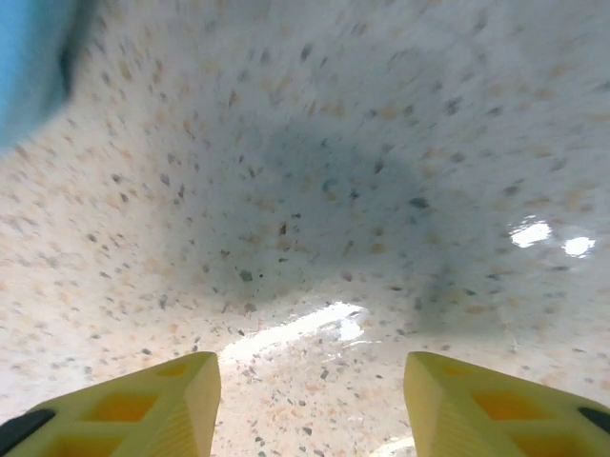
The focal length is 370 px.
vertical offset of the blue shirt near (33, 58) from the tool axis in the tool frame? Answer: 7.1 centimetres up
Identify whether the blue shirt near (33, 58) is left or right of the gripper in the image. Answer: Left
